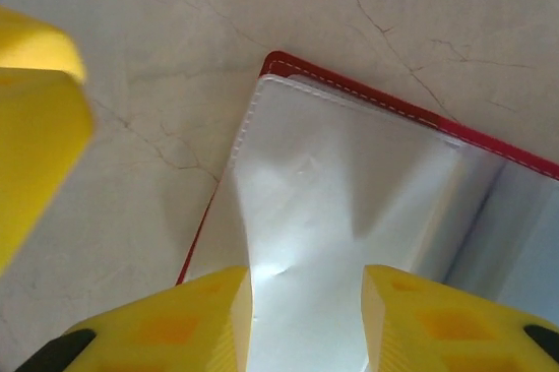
Q: in the gripper's own frame, how should the end effector translate to align with the holder at column 548, row 237? right 62mm, up 5mm
Compute the distance along the gripper's forward axis from the finger tips to the holder at column 548, row 237. 11mm
